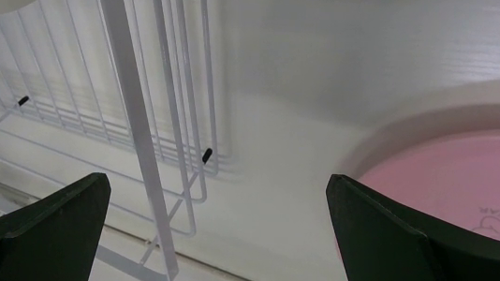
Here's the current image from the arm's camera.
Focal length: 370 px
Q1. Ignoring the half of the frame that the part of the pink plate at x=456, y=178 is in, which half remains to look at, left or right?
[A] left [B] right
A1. [A]

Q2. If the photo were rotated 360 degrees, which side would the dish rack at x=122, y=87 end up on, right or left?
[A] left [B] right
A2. [A]

